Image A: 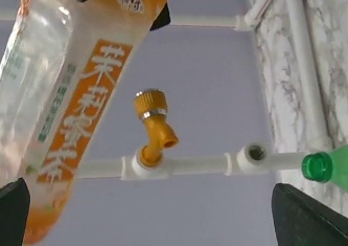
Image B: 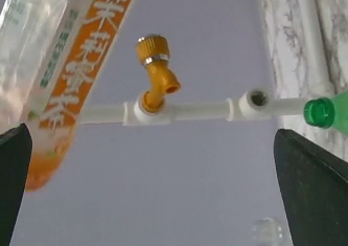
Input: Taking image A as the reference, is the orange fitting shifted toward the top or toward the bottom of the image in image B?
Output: toward the top
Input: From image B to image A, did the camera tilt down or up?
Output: up
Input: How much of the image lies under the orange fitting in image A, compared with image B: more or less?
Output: less
